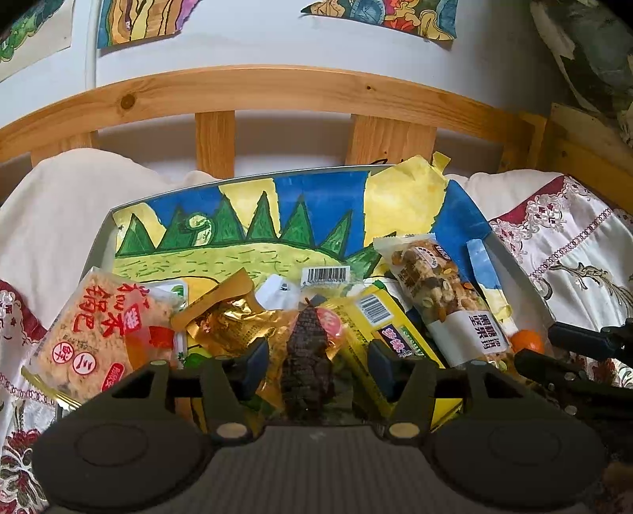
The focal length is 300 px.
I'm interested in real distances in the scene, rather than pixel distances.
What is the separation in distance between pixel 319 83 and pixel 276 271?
21.9 centimetres

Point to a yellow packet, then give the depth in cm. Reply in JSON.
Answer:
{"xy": [376, 324], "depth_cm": 18.1}

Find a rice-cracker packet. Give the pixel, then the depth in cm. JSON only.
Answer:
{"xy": [89, 339], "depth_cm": 13.6}

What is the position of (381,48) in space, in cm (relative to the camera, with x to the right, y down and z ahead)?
(8.8, -31.8, 31.3)

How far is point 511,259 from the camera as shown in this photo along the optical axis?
21.0cm

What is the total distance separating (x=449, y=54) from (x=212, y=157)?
0.384 metres

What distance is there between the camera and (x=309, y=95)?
0.286 metres

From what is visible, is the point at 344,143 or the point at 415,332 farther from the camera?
the point at 344,143

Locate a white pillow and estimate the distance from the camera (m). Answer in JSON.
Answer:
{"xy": [71, 206], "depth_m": 0.218}

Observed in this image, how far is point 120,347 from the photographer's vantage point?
0.466 ft

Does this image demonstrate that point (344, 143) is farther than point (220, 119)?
Yes

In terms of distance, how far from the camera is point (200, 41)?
26.5 cm

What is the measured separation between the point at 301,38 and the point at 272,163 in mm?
182

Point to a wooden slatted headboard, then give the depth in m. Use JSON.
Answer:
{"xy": [276, 91], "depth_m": 0.276}

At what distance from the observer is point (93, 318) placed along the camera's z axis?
0.482 feet

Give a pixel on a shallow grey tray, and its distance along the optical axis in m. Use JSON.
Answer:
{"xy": [102, 237], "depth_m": 0.219}

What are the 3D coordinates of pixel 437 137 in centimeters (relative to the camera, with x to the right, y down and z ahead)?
(16.6, -19.4, 35.4)

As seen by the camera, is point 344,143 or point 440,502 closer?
point 440,502

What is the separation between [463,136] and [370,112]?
0.524 ft

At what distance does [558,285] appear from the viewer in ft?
0.683

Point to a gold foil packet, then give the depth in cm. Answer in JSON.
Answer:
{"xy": [232, 322], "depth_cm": 17.7}

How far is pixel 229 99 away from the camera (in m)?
0.270

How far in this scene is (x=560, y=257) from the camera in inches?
8.72
